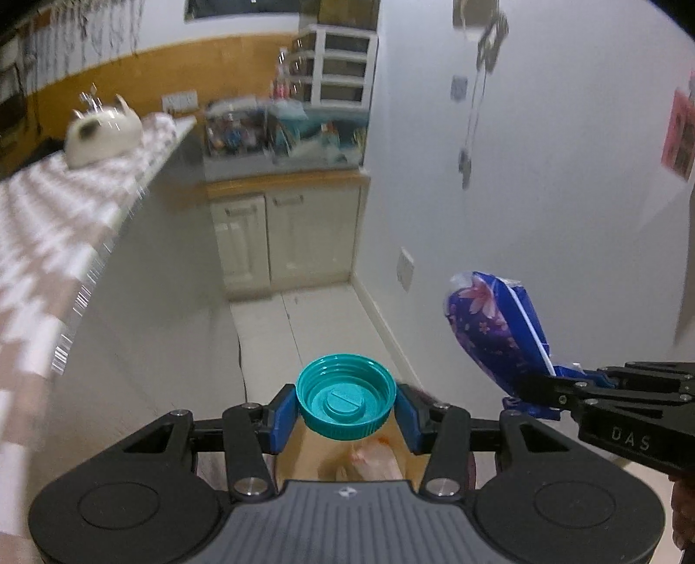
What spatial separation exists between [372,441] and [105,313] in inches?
16.80

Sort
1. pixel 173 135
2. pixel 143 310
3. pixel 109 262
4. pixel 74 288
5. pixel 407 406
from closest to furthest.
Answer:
pixel 407 406
pixel 74 288
pixel 109 262
pixel 143 310
pixel 173 135

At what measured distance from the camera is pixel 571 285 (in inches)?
16.55

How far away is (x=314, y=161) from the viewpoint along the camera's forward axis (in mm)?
1015

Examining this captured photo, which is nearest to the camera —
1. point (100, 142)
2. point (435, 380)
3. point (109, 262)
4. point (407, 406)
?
point (407, 406)

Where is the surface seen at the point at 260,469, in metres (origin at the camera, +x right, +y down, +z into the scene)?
(-0.020, 0.035, 0.067)

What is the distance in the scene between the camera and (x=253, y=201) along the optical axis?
3.262ft

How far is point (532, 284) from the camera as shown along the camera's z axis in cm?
50.4

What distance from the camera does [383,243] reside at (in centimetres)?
106.9

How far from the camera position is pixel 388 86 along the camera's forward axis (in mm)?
806

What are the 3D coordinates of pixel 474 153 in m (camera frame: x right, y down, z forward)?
(0.261, -0.333, 0.566)

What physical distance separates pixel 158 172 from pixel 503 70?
0.604m

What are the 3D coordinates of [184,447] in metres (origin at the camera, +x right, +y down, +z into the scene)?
(-0.043, 0.034, 0.073)

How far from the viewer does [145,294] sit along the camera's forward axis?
278mm

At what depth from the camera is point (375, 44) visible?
77.0cm

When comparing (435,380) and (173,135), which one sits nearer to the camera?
(173,135)

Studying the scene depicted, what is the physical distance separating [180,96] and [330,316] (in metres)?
1.221

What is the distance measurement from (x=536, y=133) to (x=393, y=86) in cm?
55.8

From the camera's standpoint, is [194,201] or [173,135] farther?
[194,201]

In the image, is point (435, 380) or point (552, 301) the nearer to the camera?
point (552, 301)

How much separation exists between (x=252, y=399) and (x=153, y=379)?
72.2 centimetres

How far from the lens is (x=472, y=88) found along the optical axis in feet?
1.661

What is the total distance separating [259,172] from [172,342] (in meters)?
0.789
